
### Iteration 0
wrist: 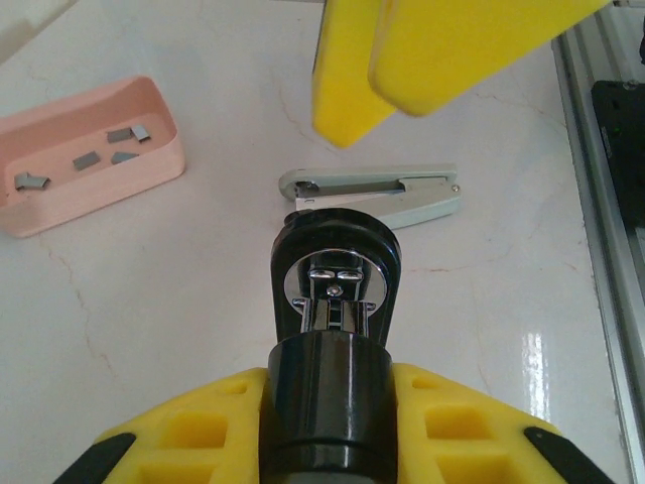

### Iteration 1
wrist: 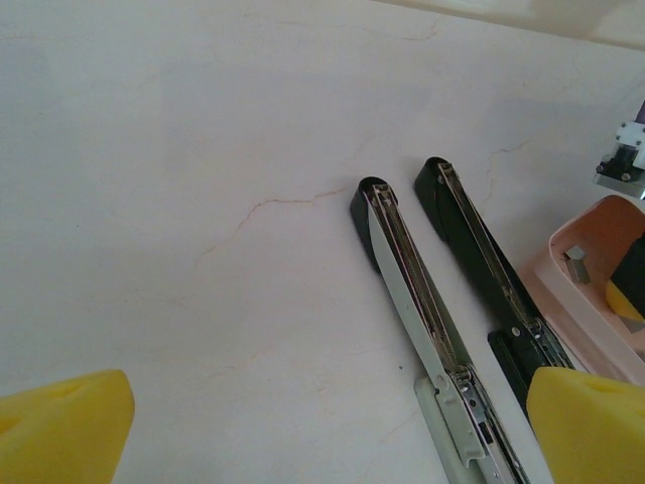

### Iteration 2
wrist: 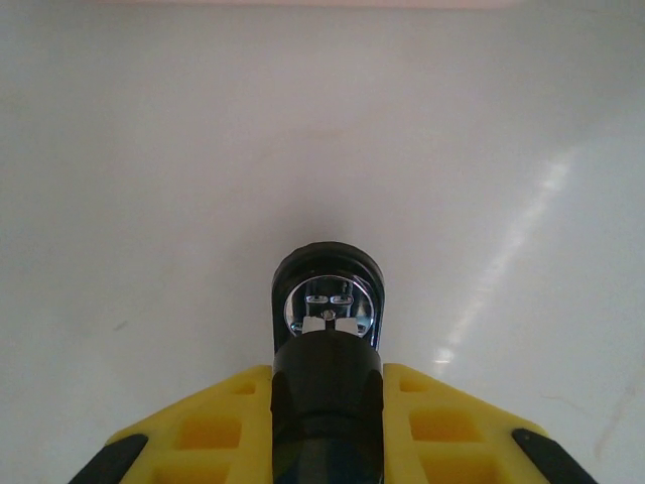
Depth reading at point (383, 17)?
136 mm
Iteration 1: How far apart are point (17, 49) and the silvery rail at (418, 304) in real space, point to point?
335 mm
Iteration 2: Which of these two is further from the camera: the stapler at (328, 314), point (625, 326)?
point (625, 326)
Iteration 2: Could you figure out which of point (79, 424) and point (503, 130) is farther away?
point (79, 424)
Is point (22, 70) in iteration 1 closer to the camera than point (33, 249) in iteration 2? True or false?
false
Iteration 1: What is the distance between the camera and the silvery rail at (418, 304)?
240 mm
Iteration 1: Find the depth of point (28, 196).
234 mm
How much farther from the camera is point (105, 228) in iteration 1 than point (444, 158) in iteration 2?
89 mm
